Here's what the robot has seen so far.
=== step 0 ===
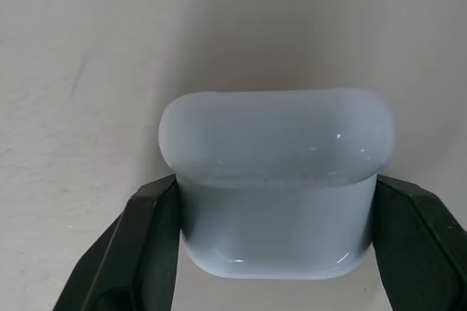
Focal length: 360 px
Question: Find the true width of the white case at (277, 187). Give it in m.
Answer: It measures about 0.05 meters.

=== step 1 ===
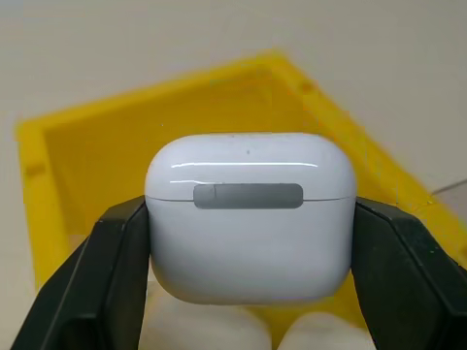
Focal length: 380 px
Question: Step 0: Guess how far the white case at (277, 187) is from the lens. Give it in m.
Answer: Roughly 0.08 meters.

